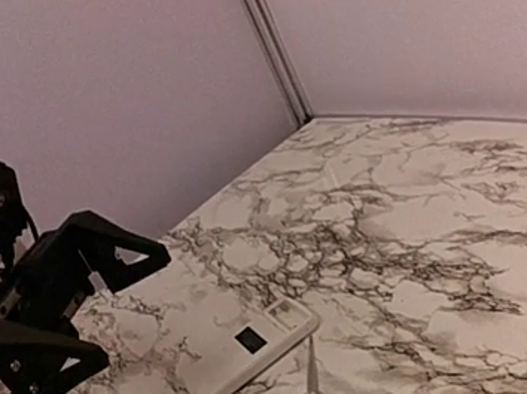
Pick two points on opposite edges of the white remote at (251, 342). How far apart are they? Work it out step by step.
Physical size ≈ 13.5 cm
Edges: (187, 392), (302, 304)
Apparent size = √((302 − 187)² + (392 − 304)²) = 145 px
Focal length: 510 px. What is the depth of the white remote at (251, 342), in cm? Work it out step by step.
Depth = focal length × physical size / apparent size = 510 × 13.5 / 145 = 47.5 cm
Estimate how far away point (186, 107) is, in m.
0.84
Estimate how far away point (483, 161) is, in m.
0.58
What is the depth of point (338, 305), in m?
0.48
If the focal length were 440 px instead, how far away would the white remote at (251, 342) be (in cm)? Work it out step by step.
Depth = focal length × physical size / apparent size = 440 × 13.5 / 145 = 41.0 cm
